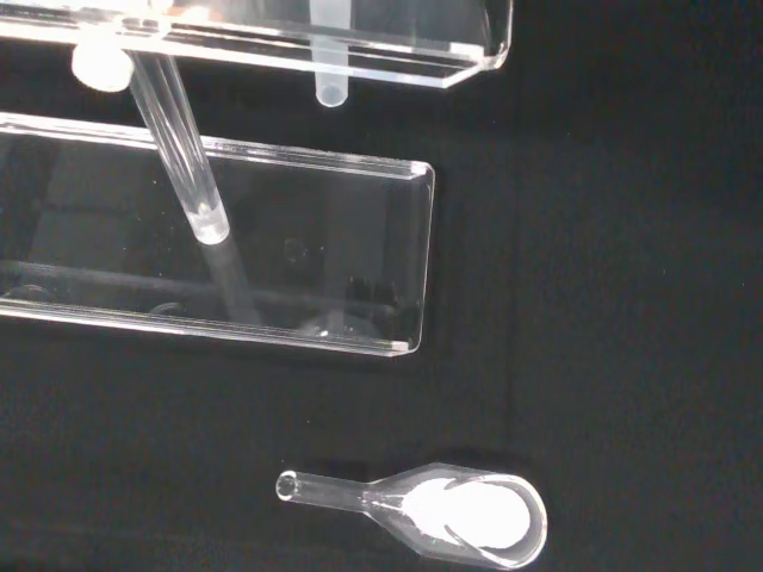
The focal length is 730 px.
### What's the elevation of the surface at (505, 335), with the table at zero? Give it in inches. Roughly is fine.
0 inches.

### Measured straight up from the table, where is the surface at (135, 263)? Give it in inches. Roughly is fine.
0 inches.

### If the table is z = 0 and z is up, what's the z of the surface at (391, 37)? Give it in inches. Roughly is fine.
7 inches.

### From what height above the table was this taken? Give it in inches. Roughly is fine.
12 inches.

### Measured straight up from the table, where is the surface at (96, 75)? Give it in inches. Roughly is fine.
6 inches.

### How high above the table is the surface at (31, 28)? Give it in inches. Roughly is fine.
7 inches.

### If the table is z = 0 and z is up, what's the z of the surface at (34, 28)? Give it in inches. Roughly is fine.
7 inches.

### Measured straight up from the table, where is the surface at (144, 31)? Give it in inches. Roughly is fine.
7 inches.

